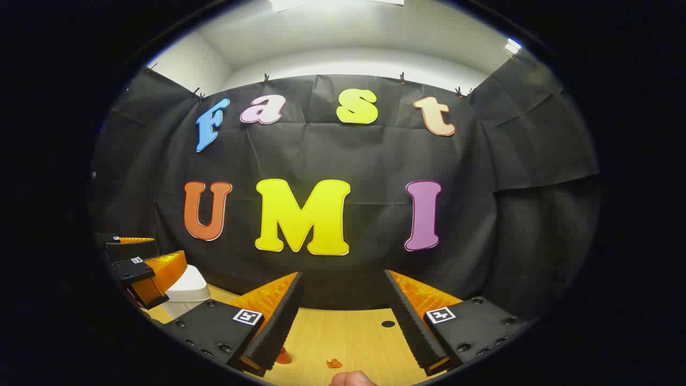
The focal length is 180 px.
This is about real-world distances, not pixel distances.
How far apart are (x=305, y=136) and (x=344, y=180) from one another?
0.884 feet

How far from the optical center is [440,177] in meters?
0.625

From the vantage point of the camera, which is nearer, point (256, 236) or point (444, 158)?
point (256, 236)

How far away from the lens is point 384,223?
1.845 ft

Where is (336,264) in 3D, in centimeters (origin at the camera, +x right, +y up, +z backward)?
(-2.4, -25.5, -54.6)

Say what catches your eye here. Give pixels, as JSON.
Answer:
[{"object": "smaller orange scrap", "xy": [334, 364]}]

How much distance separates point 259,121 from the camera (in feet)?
2.105

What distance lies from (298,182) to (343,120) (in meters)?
0.364

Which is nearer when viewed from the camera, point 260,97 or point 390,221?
point 390,221

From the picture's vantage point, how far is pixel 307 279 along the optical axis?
0.546 meters

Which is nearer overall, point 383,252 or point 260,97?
point 383,252

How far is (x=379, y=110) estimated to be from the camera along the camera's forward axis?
27.60 inches

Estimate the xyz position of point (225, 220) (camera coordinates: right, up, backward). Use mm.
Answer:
(-463, -97, -550)

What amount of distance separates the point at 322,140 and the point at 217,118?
2.092 ft

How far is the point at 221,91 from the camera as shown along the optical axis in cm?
67.3

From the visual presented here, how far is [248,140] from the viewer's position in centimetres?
61.7

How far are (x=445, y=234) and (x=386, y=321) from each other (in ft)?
1.551

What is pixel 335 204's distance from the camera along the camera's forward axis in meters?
0.570
